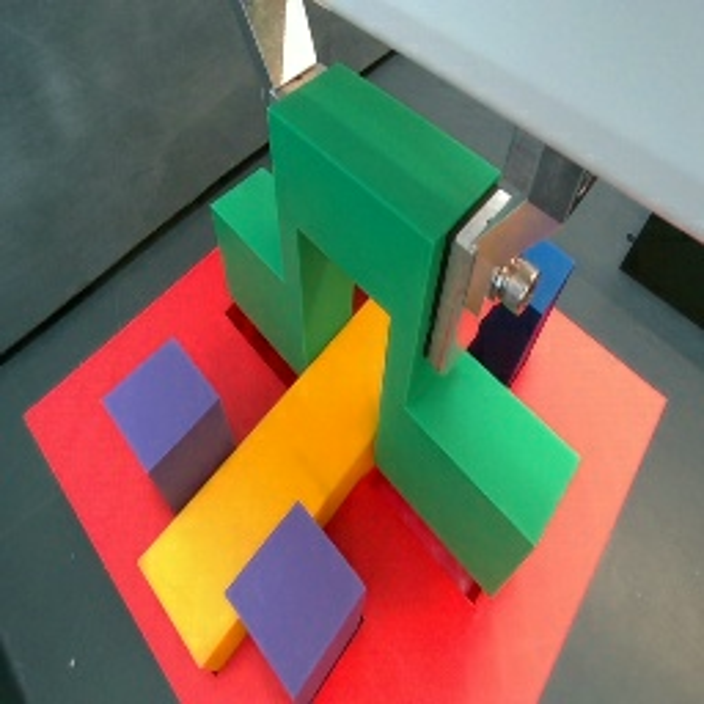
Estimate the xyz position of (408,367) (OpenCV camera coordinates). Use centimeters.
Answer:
(2.0, 0.3, 13.6)

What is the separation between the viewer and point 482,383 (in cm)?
15.4

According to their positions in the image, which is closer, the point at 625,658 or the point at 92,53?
the point at 625,658

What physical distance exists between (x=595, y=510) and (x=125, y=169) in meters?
0.337

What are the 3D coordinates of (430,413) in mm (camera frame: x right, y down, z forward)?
(30, 15, 147)

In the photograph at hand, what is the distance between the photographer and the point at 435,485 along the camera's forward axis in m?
0.155

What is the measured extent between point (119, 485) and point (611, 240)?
0.368 meters

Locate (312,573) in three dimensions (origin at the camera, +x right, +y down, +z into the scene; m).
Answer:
(-0.009, 0.049, 0.128)

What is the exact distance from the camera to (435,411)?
148 millimetres

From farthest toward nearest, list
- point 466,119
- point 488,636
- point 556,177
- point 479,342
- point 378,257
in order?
point 466,119
point 479,342
point 488,636
point 378,257
point 556,177

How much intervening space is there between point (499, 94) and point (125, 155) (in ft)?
1.037

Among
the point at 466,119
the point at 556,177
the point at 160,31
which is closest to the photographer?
the point at 556,177

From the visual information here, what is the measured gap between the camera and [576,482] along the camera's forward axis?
200 millimetres

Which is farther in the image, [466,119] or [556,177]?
[466,119]

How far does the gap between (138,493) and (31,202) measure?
0.627 feet

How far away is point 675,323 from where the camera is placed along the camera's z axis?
30.9cm

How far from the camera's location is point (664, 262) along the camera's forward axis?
0.996 feet

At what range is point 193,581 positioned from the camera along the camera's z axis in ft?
0.501

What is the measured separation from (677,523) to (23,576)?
0.366 m

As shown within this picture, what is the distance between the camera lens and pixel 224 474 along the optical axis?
0.169 metres

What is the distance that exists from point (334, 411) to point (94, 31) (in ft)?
0.908

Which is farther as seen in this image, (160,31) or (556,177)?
(160,31)

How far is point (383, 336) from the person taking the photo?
20.0 cm
